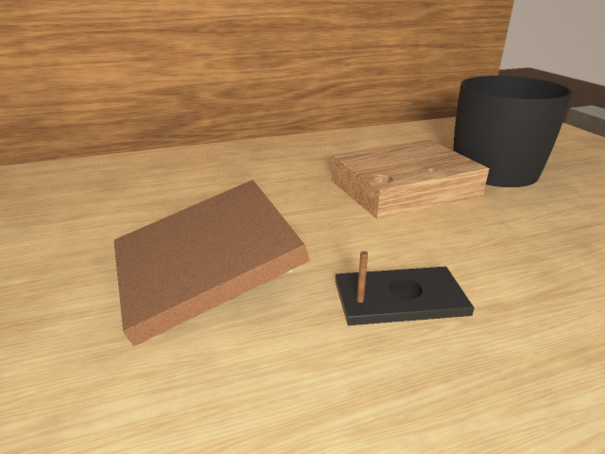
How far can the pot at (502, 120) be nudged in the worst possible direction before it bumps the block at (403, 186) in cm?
1 centimetre
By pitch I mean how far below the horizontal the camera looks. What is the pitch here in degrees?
30°
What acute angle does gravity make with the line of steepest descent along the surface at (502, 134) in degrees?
3°
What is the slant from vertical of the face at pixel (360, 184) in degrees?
0°
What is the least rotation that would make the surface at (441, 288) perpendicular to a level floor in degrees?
90°
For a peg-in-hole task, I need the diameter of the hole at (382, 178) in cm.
2 centimetres
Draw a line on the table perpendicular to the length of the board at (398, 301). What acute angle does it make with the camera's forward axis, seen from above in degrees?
6°
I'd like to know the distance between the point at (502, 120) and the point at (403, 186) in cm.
14 centimetres
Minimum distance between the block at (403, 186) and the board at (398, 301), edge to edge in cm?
10 centimetres
